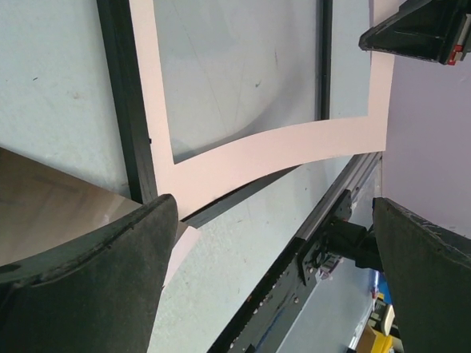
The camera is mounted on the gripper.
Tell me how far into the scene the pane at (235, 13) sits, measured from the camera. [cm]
34 centimetres
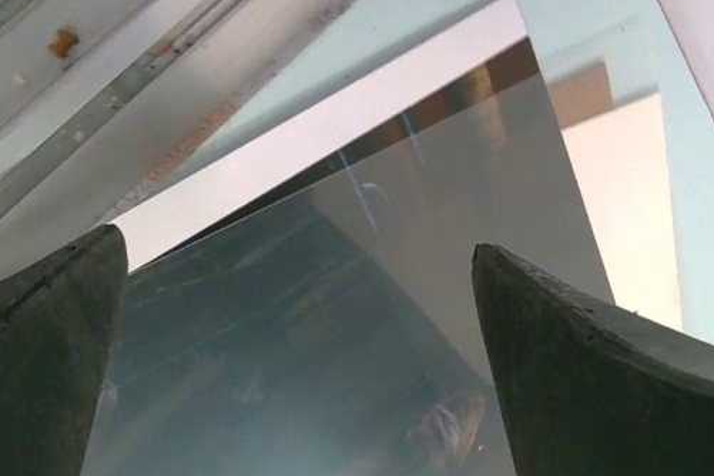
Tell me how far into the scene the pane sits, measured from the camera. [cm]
20 centimetres
